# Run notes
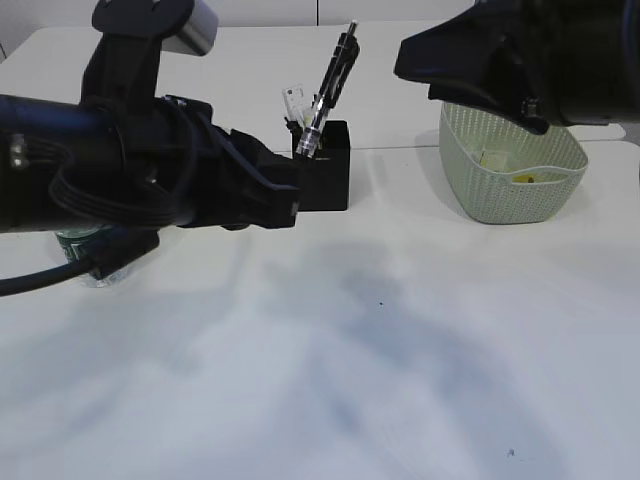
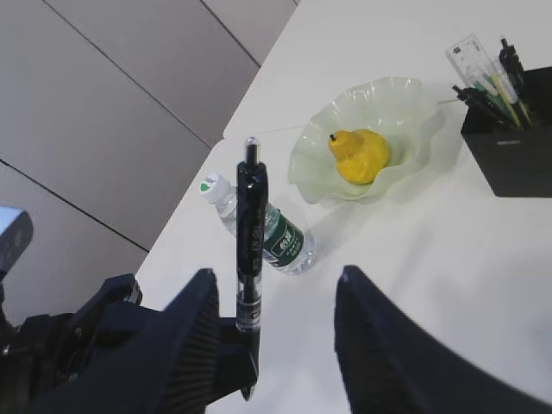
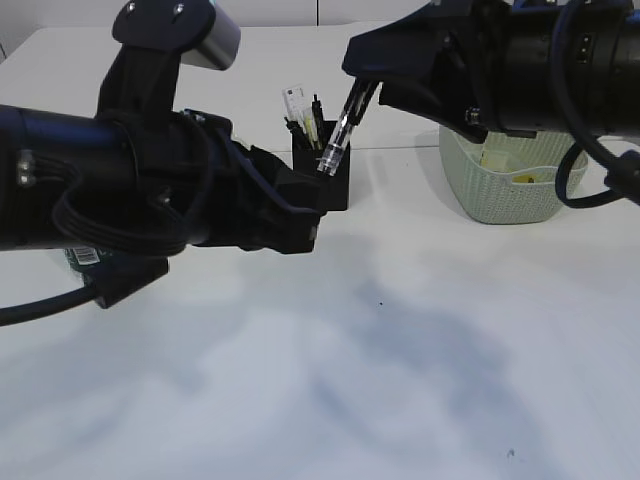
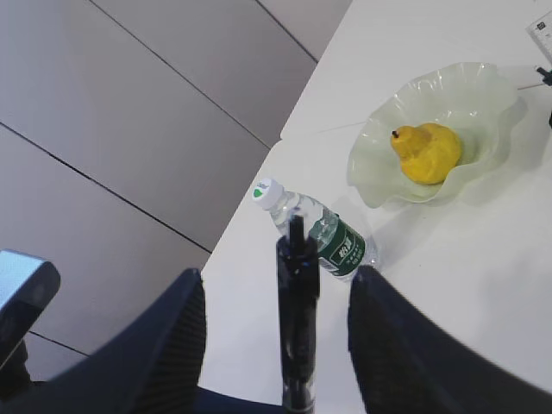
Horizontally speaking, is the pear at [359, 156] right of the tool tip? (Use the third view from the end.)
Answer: Yes
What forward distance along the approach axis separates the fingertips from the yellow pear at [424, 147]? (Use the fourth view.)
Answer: 36.5 cm
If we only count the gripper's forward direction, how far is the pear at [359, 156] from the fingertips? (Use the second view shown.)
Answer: 41.1 cm
